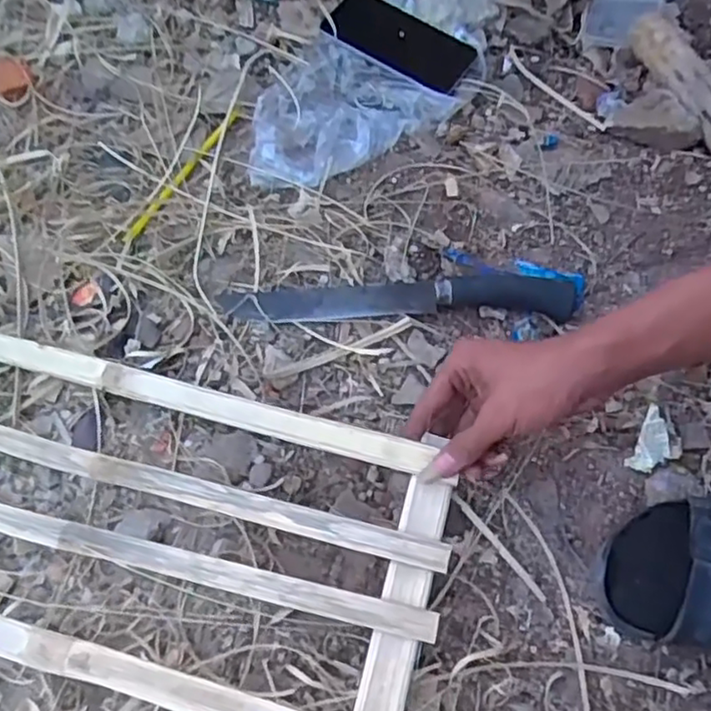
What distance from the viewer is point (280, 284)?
566 millimetres

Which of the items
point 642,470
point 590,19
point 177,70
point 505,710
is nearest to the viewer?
point 505,710

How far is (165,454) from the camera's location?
48.6 centimetres

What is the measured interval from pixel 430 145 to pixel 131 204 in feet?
0.961

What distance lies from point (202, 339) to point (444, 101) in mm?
359

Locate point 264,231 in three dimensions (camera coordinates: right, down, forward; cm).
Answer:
(-8.1, -11.1, 59.2)

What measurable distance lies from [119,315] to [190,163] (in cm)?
17.6

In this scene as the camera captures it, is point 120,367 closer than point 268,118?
Yes

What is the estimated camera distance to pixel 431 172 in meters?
0.633

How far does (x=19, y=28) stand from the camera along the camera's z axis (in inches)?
27.70

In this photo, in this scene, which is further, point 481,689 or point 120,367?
point 120,367

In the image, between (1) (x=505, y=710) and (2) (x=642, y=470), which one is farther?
(2) (x=642, y=470)

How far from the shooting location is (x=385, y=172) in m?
0.636

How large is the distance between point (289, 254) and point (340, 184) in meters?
0.096

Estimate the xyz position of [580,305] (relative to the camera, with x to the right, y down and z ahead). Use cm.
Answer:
(19.2, -4.2, 56.3)

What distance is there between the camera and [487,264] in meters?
0.584

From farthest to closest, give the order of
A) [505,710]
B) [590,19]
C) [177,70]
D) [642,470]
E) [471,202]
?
[590,19], [177,70], [471,202], [642,470], [505,710]

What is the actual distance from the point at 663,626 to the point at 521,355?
0.197 meters

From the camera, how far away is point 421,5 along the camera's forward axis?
0.721 m

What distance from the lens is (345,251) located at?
0.569 m

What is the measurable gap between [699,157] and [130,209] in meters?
0.542

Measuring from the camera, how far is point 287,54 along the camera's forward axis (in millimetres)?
695

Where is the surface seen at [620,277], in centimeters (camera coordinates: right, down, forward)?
(23.6, -6.9, 58.8)
